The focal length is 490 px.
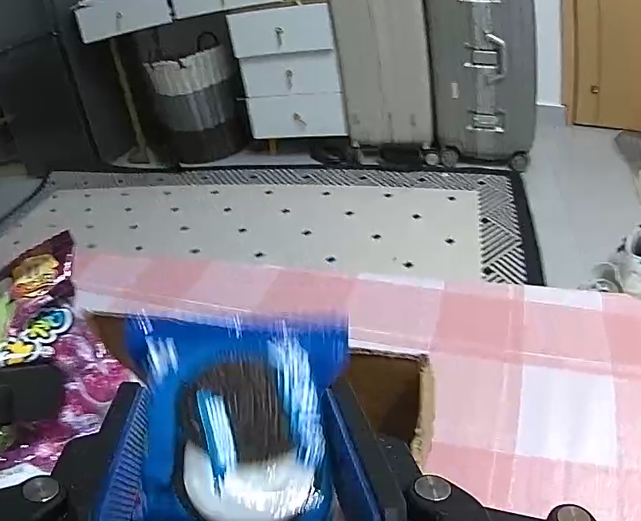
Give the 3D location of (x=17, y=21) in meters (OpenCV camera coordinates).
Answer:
(-1.402, -1.193, 1.824)

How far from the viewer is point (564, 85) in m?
2.060

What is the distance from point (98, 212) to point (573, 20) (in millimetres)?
2319

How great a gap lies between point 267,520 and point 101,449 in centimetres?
3.8

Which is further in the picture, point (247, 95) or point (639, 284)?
point (247, 95)

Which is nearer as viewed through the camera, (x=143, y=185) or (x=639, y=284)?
(x=639, y=284)

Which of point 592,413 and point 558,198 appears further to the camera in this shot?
point 558,198

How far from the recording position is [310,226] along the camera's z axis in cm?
160.9

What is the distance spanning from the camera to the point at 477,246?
1.446 metres

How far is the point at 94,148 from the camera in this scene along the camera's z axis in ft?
7.127

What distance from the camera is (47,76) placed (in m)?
1.975

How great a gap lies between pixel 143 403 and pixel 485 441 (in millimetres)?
285

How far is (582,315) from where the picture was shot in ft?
1.341

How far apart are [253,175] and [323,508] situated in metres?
1.917

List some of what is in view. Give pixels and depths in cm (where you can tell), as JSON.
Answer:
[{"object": "box", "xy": [396, 388], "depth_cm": 24.6}, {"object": "purple bag", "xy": [21, 324]}]

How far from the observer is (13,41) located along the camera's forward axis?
1.893m

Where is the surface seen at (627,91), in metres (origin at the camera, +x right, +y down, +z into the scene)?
(1.553, -0.821, 1.970)

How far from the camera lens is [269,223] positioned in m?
1.653
